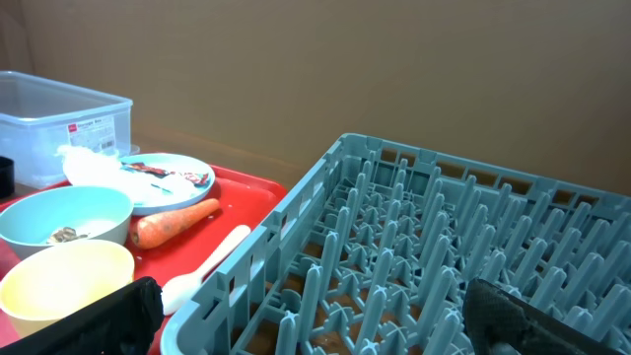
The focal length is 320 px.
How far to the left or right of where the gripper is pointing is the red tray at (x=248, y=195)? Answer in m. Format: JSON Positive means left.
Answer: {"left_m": 0.105}
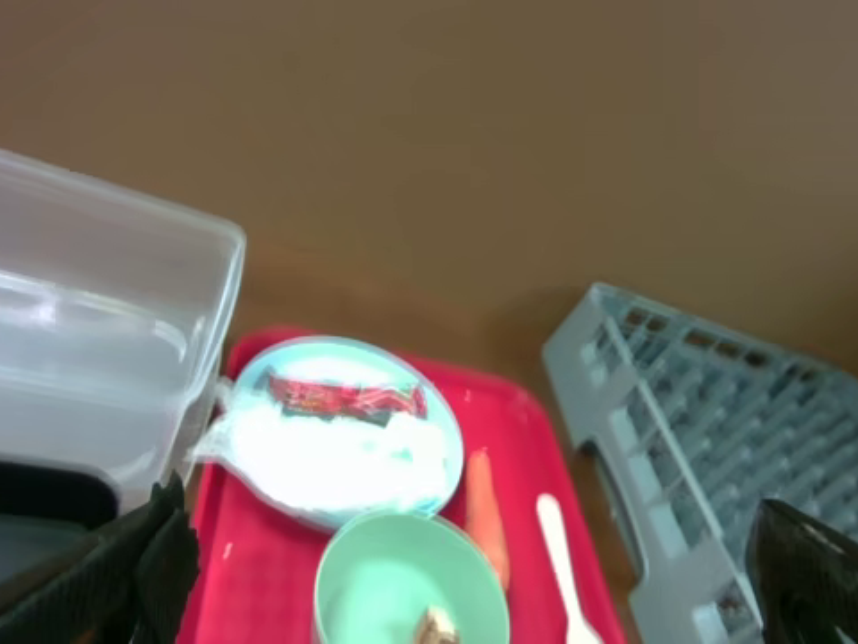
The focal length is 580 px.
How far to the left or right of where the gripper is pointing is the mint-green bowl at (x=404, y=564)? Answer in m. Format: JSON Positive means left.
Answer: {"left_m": 0.043}
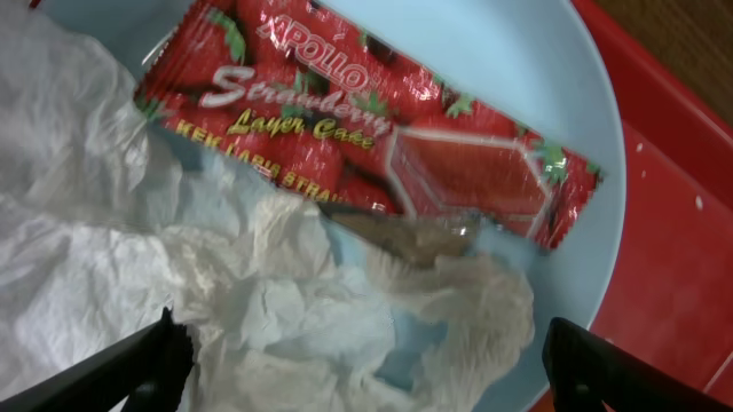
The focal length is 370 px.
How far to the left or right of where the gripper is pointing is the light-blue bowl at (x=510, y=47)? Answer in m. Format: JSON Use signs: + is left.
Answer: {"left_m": -0.046}
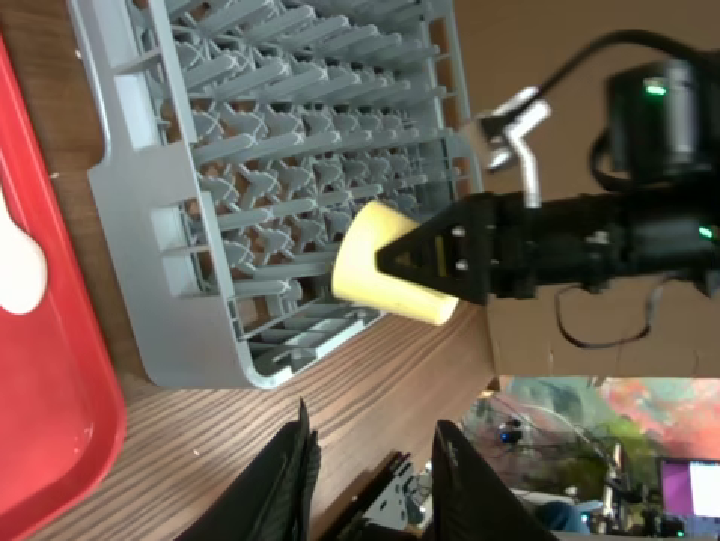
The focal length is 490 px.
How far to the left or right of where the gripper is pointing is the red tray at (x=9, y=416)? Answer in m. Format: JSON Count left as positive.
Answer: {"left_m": 0.211}
